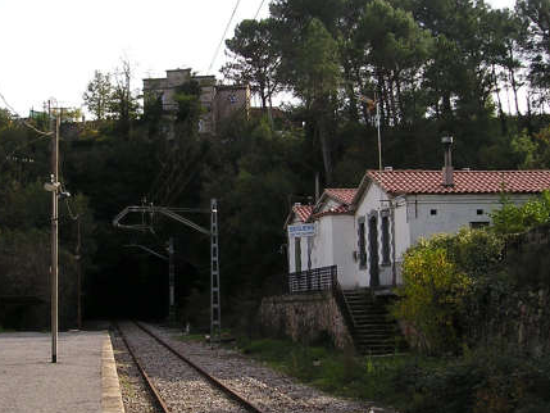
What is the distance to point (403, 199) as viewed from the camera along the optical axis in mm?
27858

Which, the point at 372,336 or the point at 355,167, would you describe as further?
the point at 355,167

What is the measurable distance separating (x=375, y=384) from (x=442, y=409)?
3.15m

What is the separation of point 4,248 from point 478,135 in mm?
30443

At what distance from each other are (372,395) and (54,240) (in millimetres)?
11591

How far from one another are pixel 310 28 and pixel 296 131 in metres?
8.18

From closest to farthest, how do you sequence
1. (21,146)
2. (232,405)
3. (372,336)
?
1. (232,405)
2. (372,336)
3. (21,146)

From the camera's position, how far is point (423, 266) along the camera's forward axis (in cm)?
2004

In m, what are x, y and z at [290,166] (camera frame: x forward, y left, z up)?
(57.23, -1.00, 2.69)

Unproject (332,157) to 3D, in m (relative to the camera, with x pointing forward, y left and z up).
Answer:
(56.75, -3.76, 3.25)

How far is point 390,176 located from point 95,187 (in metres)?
50.2

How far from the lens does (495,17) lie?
197ft

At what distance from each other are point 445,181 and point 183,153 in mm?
45329

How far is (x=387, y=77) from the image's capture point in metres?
57.5

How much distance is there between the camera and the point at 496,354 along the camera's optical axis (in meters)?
14.4

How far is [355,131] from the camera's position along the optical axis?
55.7 meters

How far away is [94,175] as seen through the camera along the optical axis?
76284mm

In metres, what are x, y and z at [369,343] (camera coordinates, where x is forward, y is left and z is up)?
(25.09, -2.73, -3.95)

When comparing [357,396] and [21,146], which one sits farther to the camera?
[21,146]

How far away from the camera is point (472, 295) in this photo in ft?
62.8

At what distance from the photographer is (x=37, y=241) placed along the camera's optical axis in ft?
183

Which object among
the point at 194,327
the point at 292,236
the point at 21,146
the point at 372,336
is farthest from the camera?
the point at 21,146

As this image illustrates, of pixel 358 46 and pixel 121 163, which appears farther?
pixel 121 163
